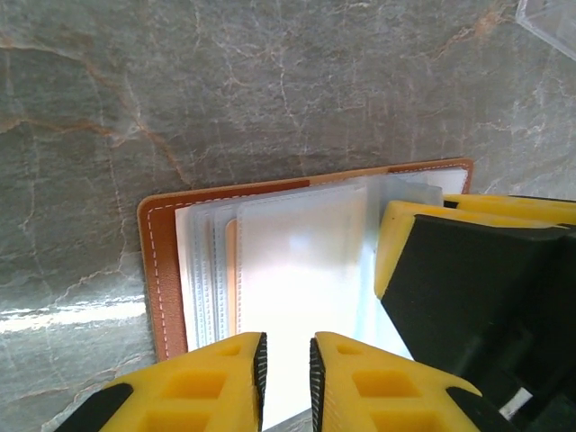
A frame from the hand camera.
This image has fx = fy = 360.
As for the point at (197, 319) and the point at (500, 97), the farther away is the point at (500, 97).
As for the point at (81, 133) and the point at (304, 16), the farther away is the point at (304, 16).
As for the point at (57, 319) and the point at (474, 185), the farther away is the point at (474, 185).
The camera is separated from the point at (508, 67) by 17.4 cm.
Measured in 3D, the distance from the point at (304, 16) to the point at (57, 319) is 12.0 cm.
